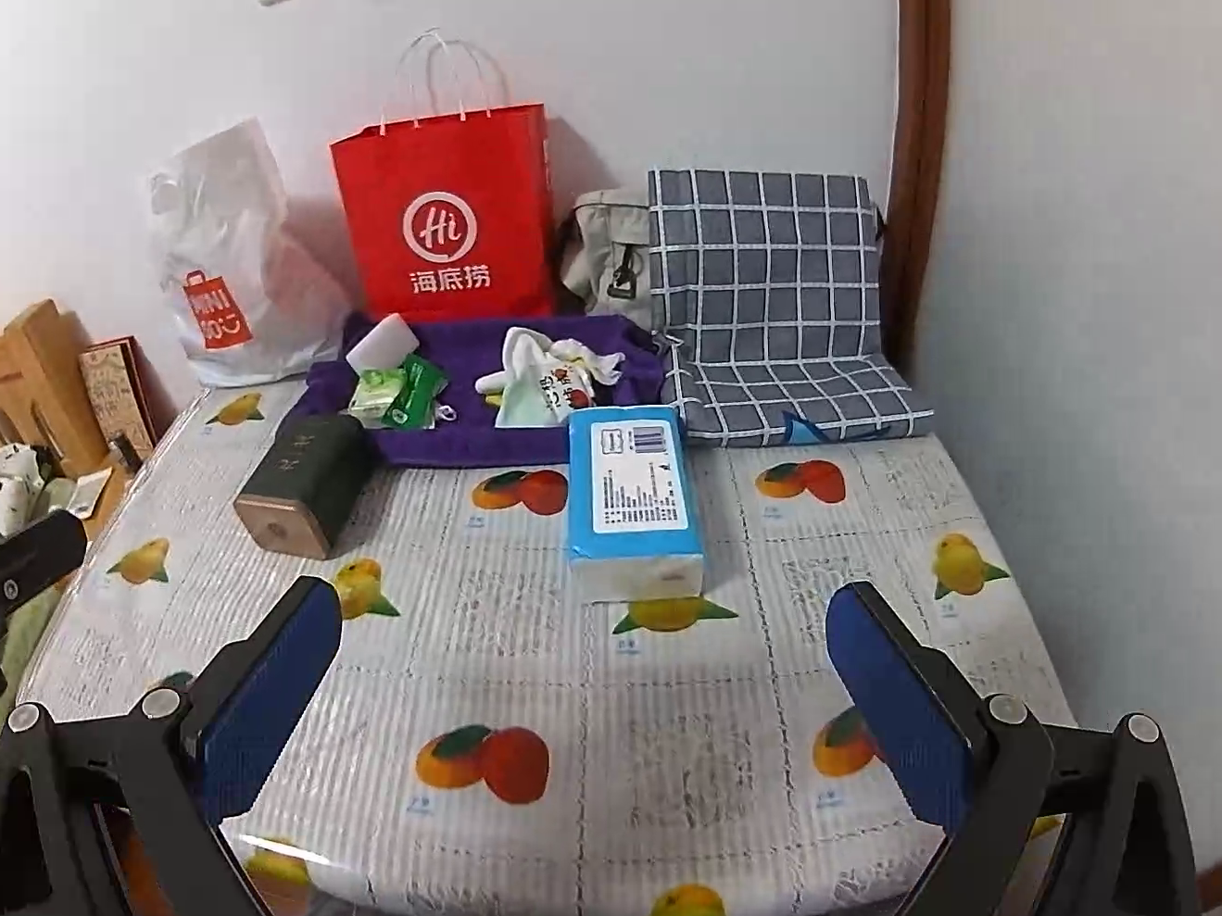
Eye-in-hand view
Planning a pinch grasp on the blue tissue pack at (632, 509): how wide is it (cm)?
Maybe 8.8 centimeters.
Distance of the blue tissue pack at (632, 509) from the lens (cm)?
Maybe 39.0 centimeters.
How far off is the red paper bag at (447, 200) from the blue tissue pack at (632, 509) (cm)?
About 40.1 centimeters.
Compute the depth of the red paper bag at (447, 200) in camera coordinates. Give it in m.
Maybe 0.581 meters.
